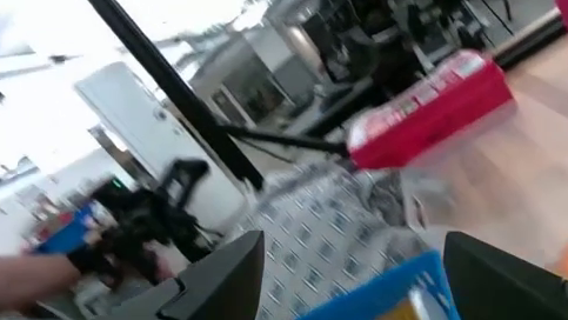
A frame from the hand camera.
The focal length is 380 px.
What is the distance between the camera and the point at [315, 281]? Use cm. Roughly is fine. 35 cm
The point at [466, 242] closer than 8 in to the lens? Yes
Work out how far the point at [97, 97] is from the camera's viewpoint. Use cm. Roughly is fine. 414 cm
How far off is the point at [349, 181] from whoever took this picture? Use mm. 395 mm
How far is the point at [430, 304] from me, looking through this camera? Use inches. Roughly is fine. 11 in
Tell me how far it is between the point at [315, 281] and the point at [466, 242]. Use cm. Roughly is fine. 28 cm
